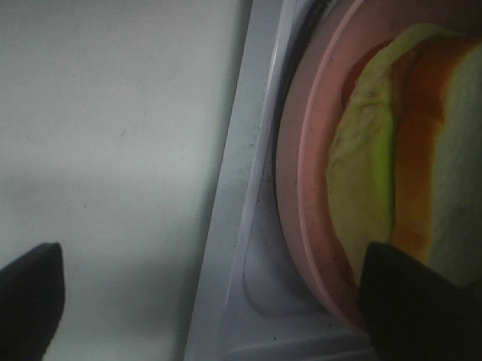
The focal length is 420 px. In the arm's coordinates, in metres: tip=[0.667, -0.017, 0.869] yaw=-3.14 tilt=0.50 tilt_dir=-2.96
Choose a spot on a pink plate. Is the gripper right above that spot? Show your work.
Pink plate: at (371, 15)
Spot straight below the gripper: (100, 166)
Offset right in the picture ≈ 0.139 m
Offset up in the picture ≈ 0.079 m
Picture right, in the arm's axes = (cos(yaw), sin(yaw)) = (cos(-3.14), sin(-3.14)) = (-1.000, -0.002)
Picture up, in the arm's axes = (-sin(yaw), cos(yaw)) = (0.002, -1.000)
Move = offset right · picture right + offset up · picture up = 0.139 · (-1.000, -0.002) + 0.079 · (0.002, -1.000) = (-0.139, -0.079) m
Target = tip + move = (0.667, -0.017) + (-0.139, -0.079) = (0.528, -0.096) m
Distance to move = √((-0.139)² + (-0.079)²) = 0.160 m
Lined up (within 0.02 m)? 0.160 ≥ 0.02, so no
